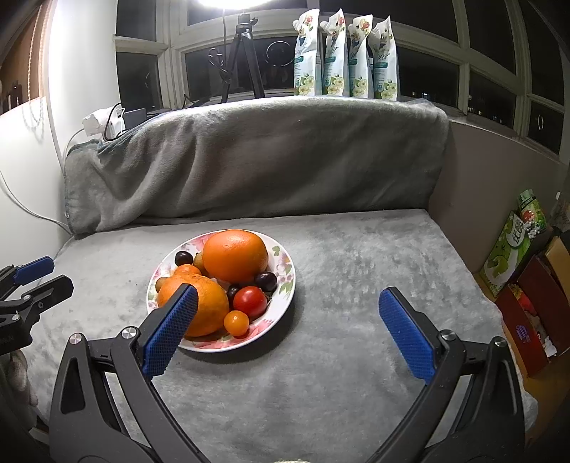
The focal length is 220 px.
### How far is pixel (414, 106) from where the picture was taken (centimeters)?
It's roughly 28.5 cm from the lens.

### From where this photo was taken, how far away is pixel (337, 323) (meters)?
I'd estimate 0.207 m.

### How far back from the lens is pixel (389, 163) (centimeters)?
Its depth is about 32.5 cm.

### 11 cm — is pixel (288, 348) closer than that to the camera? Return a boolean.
false

